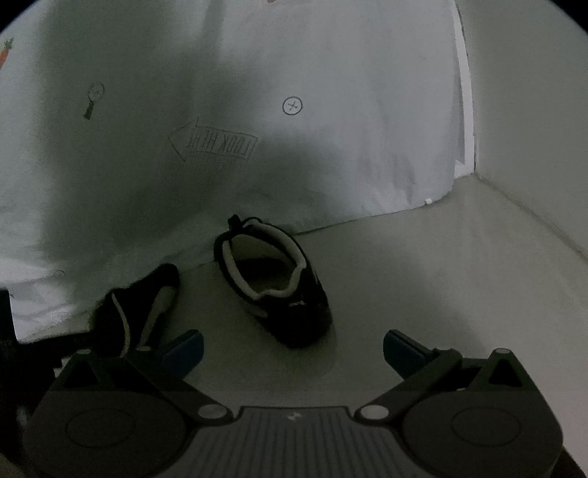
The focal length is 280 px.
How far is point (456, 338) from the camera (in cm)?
21.8
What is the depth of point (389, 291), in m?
0.283
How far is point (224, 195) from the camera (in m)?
0.389
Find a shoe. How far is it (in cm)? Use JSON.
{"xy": [290, 294], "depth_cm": 22.7}
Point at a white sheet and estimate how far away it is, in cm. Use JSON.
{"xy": [125, 189], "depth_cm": 33.9}
